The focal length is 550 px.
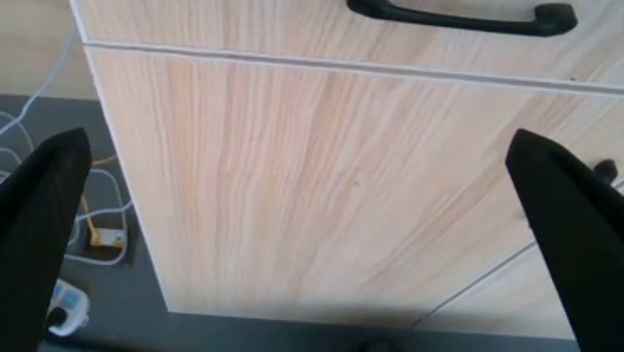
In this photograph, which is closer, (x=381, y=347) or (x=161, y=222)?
(x=161, y=222)

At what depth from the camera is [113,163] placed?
107.5 centimetres

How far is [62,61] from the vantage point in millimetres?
1013

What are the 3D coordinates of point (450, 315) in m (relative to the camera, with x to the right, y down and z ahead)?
(0.222, 0.226, 0.931)

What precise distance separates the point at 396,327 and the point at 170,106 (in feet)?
2.47

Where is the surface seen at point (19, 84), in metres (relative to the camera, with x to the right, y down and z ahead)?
(-0.593, -0.186, 1.074)

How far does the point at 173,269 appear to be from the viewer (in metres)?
0.72

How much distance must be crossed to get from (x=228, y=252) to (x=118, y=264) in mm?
441

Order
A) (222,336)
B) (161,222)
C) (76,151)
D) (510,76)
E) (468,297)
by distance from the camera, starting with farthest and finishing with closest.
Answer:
1. (222,336)
2. (468,297)
3. (161,222)
4. (510,76)
5. (76,151)

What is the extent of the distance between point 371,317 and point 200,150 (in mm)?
605

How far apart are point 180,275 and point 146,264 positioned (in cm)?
30.9

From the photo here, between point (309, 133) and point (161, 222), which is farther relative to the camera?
point (161, 222)

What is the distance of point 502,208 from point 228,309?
52.8 cm

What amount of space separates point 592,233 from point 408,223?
1.592ft

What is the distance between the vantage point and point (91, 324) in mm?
959

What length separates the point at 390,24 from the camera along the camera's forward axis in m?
0.32

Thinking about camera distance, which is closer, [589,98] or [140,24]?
[140,24]

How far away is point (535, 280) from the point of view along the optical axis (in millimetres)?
753

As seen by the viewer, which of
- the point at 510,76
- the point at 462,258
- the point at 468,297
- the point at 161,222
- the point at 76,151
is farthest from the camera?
the point at 468,297

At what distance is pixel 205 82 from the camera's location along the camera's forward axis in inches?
14.39

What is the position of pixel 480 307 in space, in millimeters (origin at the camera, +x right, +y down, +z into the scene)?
(256, 201, 883)

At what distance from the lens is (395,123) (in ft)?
1.36

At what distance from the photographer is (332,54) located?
1.128 feet
